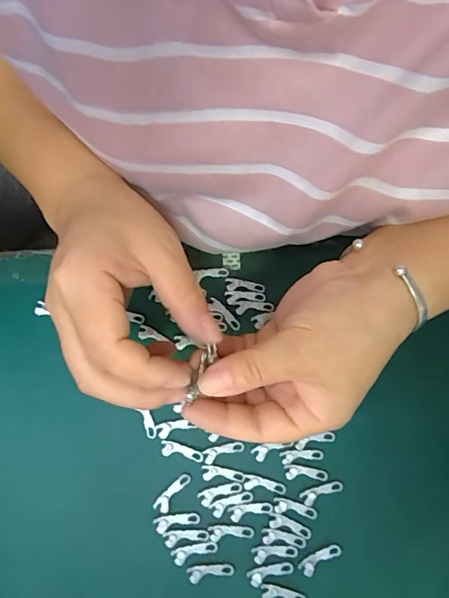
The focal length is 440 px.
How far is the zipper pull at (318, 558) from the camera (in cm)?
27.7
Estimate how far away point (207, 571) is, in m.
0.271
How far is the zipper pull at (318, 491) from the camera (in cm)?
28.6
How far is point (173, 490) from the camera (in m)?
0.280
